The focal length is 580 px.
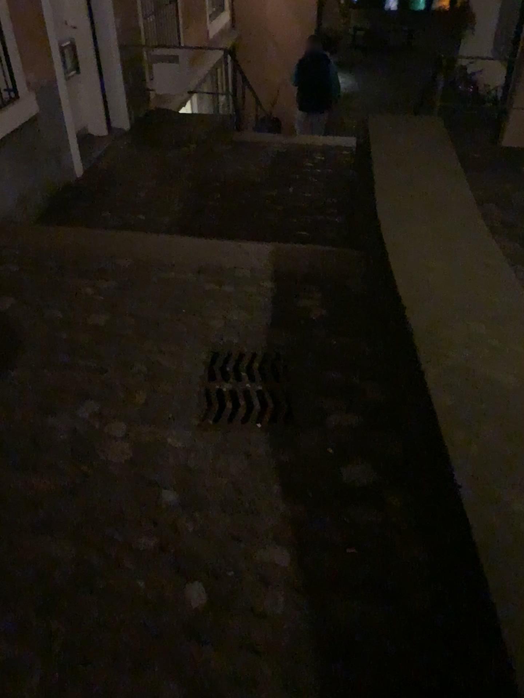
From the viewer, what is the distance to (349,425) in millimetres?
2174

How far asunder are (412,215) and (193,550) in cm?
183

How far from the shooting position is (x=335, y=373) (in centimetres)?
243

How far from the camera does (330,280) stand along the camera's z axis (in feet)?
9.84

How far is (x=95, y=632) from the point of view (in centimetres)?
155

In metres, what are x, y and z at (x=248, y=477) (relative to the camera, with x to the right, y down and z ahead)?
(-0.04, 0.46, 1.98)

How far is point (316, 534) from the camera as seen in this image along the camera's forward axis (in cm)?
178

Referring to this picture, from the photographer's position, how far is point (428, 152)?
3346 mm

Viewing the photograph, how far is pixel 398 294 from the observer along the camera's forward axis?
232 centimetres

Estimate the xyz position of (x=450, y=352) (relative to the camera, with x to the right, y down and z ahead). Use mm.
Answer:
(641, 35, 1967)

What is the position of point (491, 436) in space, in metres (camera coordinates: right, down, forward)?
(0.65, 0.27, 1.64)

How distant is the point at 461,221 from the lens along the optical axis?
2.69 m

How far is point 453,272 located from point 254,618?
5.02 ft

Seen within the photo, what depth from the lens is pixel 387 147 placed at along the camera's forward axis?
352 cm
